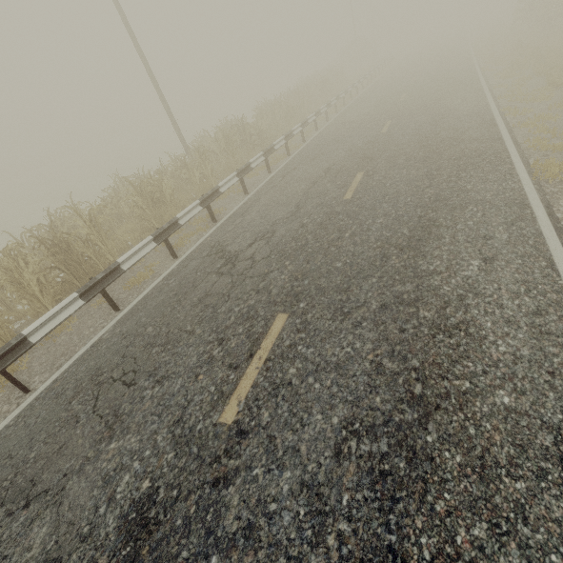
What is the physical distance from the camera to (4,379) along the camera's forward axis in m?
5.82

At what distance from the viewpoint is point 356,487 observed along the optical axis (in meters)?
2.67

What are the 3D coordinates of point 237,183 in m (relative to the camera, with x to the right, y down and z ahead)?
(-1.77, -4.00, 12.29)

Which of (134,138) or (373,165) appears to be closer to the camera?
(373,165)

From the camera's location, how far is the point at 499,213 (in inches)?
212

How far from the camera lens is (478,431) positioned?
109 inches

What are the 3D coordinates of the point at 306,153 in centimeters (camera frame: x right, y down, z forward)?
(102, -522, 1229)

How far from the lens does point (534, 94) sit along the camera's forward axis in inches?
412

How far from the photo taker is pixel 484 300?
393cm

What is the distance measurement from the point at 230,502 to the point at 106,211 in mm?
10290

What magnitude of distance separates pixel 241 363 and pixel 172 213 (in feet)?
23.2

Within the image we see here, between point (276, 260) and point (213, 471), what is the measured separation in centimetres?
379

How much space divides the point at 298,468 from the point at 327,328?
1788 millimetres

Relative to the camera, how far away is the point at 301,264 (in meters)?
5.67

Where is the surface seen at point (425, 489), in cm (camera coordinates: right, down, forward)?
(119, 171, 254)

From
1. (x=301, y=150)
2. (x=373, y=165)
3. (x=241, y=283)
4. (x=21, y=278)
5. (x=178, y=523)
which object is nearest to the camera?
(x=178, y=523)

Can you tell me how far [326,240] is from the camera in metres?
6.12

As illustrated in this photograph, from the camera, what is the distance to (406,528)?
2.38 meters

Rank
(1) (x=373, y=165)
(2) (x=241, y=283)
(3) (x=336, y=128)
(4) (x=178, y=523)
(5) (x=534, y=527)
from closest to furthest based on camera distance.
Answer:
1. (5) (x=534, y=527)
2. (4) (x=178, y=523)
3. (2) (x=241, y=283)
4. (1) (x=373, y=165)
5. (3) (x=336, y=128)

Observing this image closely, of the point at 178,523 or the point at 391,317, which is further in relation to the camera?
the point at 391,317

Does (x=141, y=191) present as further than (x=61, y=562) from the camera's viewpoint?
Yes

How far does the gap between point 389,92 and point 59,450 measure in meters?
22.0

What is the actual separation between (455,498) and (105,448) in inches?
146
